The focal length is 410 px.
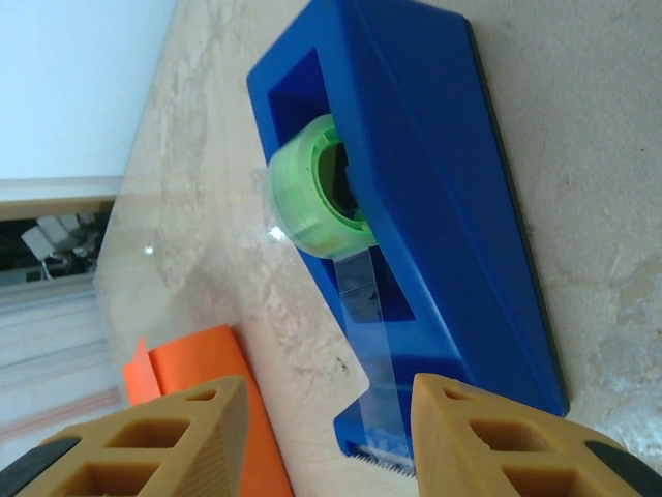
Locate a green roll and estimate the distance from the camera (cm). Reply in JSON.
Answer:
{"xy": [316, 192], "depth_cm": 11.6}

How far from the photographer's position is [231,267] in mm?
341

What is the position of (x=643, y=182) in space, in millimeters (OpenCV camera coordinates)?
(93, -19, 119)

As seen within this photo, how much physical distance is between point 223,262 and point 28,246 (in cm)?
328.5

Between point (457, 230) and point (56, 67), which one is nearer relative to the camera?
point (457, 230)

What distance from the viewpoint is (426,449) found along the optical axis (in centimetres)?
8.1

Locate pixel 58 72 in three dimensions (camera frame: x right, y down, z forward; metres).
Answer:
(-0.282, -0.180, 0.422)

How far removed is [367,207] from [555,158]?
7.1cm

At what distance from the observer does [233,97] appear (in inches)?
11.71

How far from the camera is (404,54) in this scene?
0.402 ft

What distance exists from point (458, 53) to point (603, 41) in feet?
0.138

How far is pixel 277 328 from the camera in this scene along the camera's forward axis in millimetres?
296

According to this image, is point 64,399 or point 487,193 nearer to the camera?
point 487,193

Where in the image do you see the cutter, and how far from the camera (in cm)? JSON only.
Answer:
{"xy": [383, 450], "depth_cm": 12.2}

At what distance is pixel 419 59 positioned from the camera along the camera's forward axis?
0.415 ft

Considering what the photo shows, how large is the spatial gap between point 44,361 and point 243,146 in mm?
758

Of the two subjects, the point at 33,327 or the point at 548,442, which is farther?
the point at 33,327

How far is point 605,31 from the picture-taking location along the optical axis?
121 mm

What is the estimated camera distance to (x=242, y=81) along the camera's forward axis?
11.18 inches
